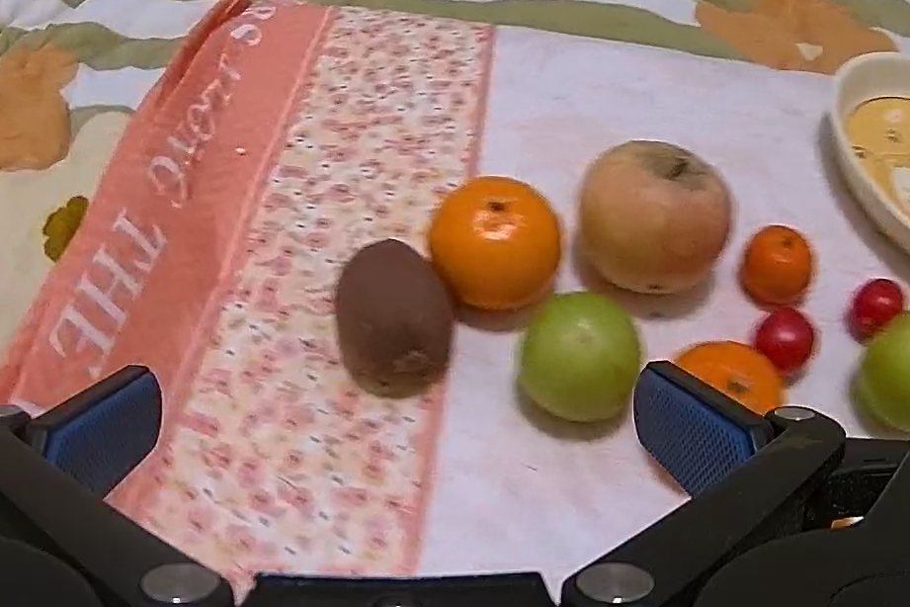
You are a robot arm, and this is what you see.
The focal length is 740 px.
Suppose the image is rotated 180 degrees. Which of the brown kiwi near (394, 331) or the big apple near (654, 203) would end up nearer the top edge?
the brown kiwi
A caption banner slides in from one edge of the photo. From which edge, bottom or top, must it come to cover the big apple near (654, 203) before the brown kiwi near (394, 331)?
top
